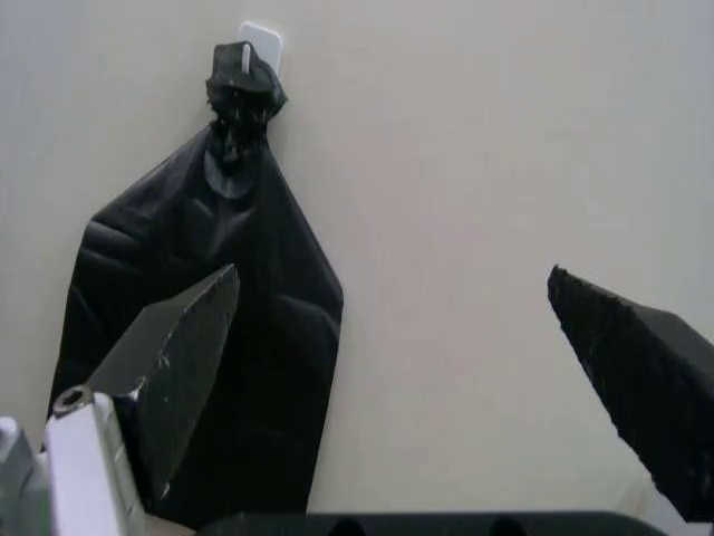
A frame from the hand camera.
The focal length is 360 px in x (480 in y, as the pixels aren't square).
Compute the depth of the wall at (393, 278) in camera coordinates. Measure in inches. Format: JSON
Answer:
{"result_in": 16.6}
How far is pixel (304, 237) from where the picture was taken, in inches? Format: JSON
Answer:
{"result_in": 16.1}
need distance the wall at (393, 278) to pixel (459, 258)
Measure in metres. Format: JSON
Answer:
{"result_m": 0.078}
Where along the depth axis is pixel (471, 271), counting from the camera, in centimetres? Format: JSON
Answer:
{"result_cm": 41.8}
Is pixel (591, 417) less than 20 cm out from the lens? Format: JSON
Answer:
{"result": false}
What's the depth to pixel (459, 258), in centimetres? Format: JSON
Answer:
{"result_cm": 41.7}
